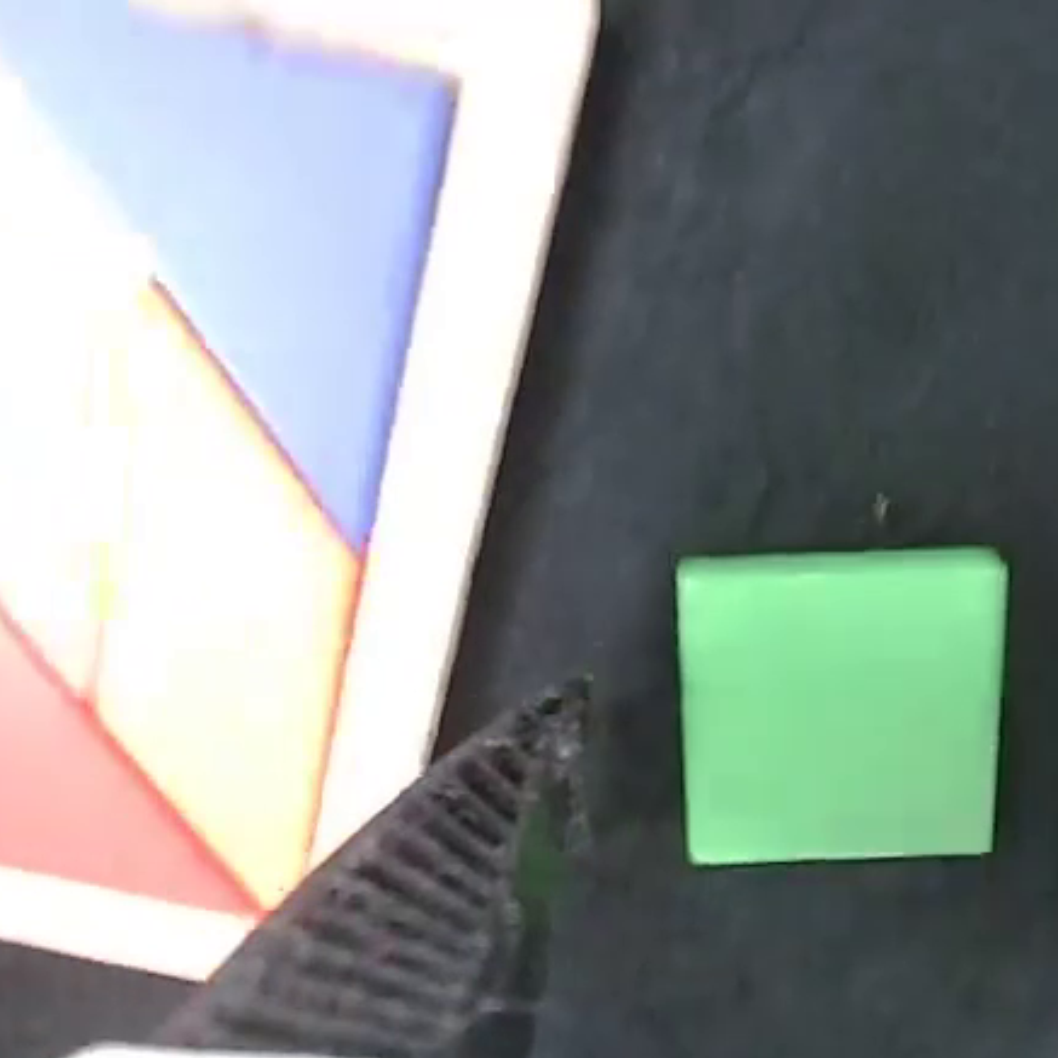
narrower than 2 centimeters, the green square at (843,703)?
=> No
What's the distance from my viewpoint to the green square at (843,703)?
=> Around 12.5 centimeters
